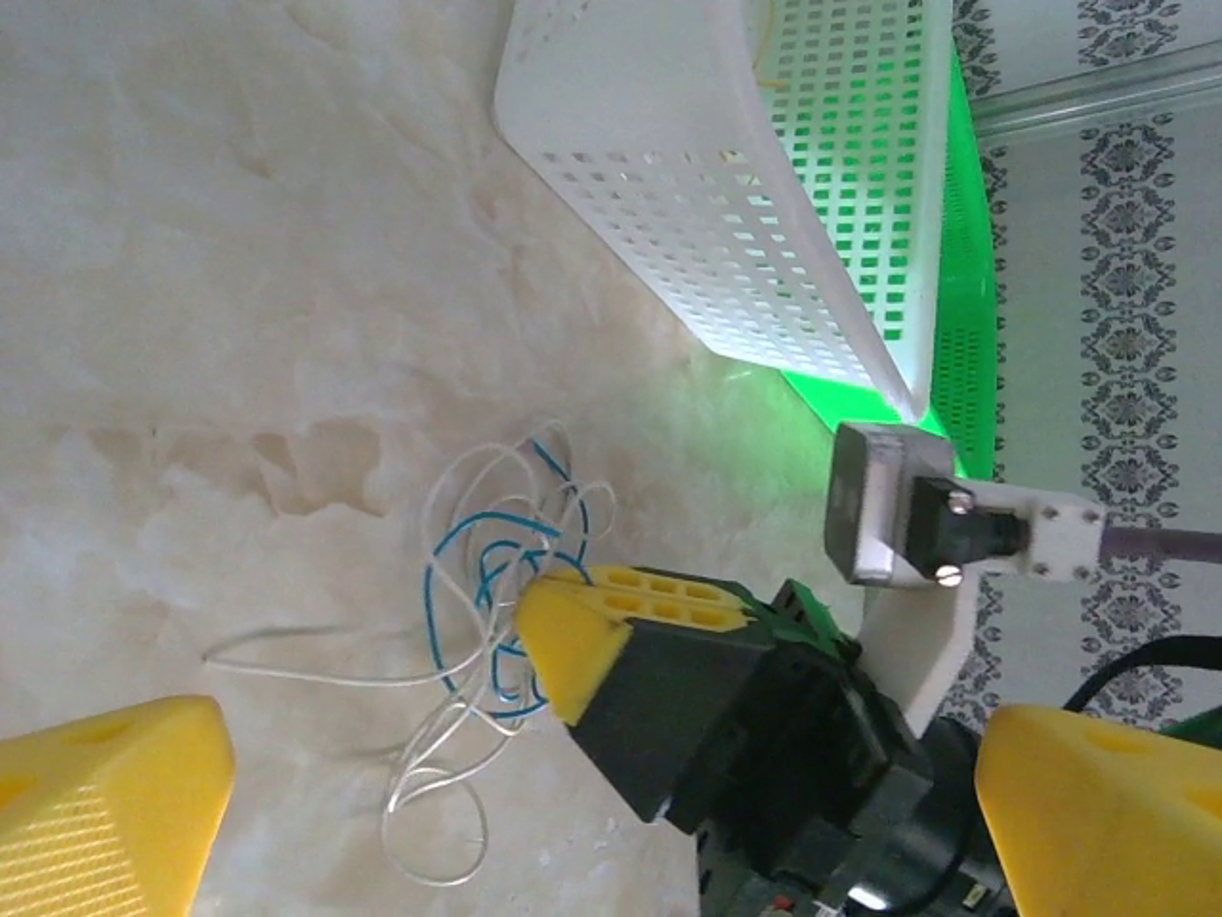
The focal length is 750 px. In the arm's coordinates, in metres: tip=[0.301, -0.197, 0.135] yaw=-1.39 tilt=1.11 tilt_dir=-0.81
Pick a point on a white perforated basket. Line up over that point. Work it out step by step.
White perforated basket: at (701, 128)
Going straight down, the gripper lands at: (110, 641)
Error right in the image ≈ 0.091 m
Error up in the image ≈ 0.126 m
Image right, in the arm's axes = (cos(yaw), sin(yaw)) = (cos(-1.39), sin(-1.39)) = (0.180, -0.984)
Image up, in the arm's axes = (-sin(yaw), cos(yaw)) = (0.984, 0.180)
Move = error right × image right + error up × image up = 0.091 × (0.180, -0.984) + 0.126 × (0.984, 0.180) = (0.140, -0.067) m
Target = tip + move = (0.301, -0.197) + (0.140, -0.067) = (0.441, -0.264) m
Distance to move = √(0.140² + (-0.067)²) = 0.155 m
Already lined up (within 0.02 m)? 0.155 ≥ 0.02, so no
